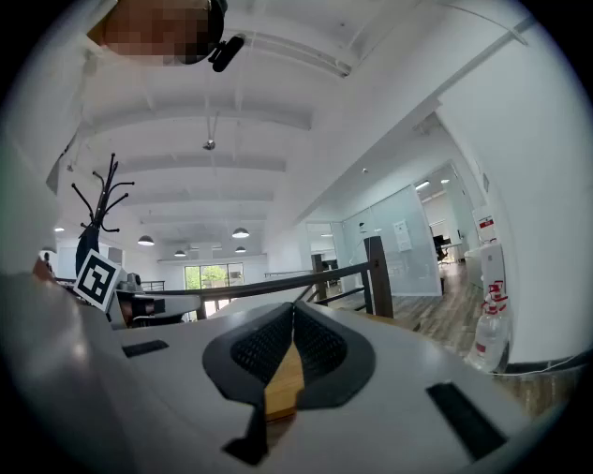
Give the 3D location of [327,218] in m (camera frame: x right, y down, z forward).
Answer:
(0.966, -0.571, 4.329)

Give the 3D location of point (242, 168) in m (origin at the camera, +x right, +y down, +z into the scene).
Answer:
(-1.321, -1.668, 3.102)

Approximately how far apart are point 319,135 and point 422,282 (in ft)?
11.585

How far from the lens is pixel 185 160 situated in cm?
253.8

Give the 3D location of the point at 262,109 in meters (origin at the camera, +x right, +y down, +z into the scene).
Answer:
(-0.585, -2.197, 1.894)

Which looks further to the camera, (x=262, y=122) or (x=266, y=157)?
(x=266, y=157)

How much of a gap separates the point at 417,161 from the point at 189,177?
5288mm

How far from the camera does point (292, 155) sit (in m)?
3.051

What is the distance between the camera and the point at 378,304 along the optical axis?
54.23 inches

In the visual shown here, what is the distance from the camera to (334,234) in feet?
14.086

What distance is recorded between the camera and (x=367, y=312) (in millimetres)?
1243

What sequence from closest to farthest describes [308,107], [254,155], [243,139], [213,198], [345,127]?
[345,127]
[308,107]
[243,139]
[254,155]
[213,198]

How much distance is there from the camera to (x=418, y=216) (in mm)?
2385

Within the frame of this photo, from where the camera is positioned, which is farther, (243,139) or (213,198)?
(213,198)

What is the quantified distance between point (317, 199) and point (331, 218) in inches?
85.94

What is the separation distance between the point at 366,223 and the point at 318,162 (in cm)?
229.6

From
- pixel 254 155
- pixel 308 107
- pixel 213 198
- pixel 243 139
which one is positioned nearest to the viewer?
pixel 308 107

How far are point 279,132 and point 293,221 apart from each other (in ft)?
6.448

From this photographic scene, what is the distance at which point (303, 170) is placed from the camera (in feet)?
8.613

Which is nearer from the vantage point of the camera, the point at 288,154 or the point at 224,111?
the point at 224,111

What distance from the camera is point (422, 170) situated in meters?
2.123

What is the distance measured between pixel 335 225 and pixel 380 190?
1.732 m

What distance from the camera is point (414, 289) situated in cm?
249.1
